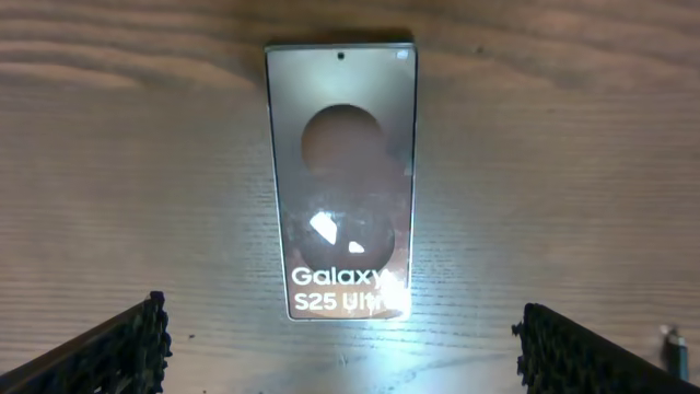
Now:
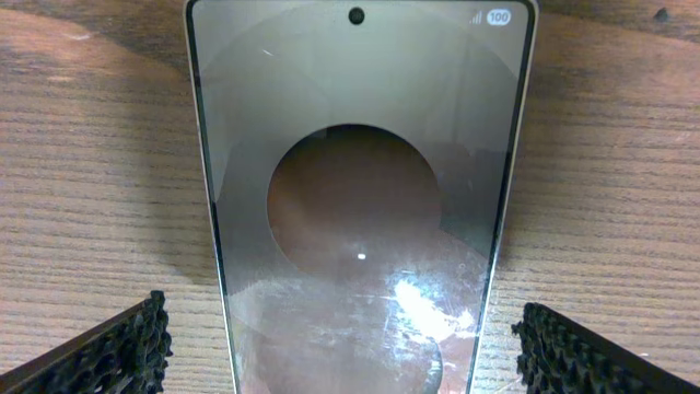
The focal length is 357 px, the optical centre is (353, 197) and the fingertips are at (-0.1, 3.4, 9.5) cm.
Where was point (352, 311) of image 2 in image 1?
[344, 202]
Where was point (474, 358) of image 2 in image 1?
[410, 228]
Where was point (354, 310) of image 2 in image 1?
[345, 201]
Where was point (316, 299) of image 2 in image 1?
[325, 196]
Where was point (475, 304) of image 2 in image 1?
[407, 196]
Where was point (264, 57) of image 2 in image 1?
[299, 76]
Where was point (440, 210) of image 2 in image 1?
[384, 147]
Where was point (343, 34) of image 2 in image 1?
[335, 65]
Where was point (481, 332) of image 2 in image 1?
[413, 212]
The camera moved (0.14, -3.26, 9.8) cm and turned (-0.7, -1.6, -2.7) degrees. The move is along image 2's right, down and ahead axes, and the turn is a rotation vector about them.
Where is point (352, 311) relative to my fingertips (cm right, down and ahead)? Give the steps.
In image 1: (344, 202)
Lens distortion: small
Corrected for the turn = (344, 202) rotated by (0.7, 1.6, 2.7) degrees = (354, 197)
Parallax in y = 197 - 311 = -114 px
Pixels from centre = 197 - 197 = 0 px
Depth = (focal length * move down - pixels from centre * move ahead) / parallax = (357 * (-3.26) - 0 * 9.8) / (-114) = (-1163.82 - 0) / (-114) = -1163.82 / (-114) = 10.2 cm
Right of the camera = (x - centre x) * depth / focal length = (352 - 353) * 10.2 / 357 = 0.0 cm
Down from the camera = (y - centre y) * depth / focal length = (311 - 197) * 10.2 / 357 = 3.3 cm
From the fingertips = (right, down, depth) - fingertips = (0.0, 3.3, 10.2) - (-0.1, 3.4, 9.5) = (0.1, -0.1, 0.7) cm
Would the fingertips close on that exact spot? maybe
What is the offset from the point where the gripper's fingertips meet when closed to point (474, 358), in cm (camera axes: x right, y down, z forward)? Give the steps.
In image 1: (410, 228)
Lens distortion: small
Corrected for the turn = (410, 228) rotated by (0.7, 1.6, 2.7) degrees = (419, 227)
Parallax in y = 227 - 358 = -131 px
Pixels from centre = 227 - 197 = 30 px
Depth = (focal length * move down - pixels from centre * move ahead) / parallax = (357 * (-3.26) - 30 * 9.8) / (-131) = (-1163.82 - 294) / (-131) = -1457.82 / (-131) = 11.1 cm
Right of the camera = (x - centre x) * depth / focal length = (474 - 353) * 11.1 / 357 = 3.8 cm
Down from the camera = (y - centre y) * depth / focal length = (358 - 197) * 11.1 / 357 = 5.0 cm
From the fingertips = (right, down, depth) - fingertips = (3.8, 5.0, 11.1) - (-0.1, 3.4, 9.5) = (3.9, 1.6, 1.6) cm
Would the fingertips close on that exact spot? no
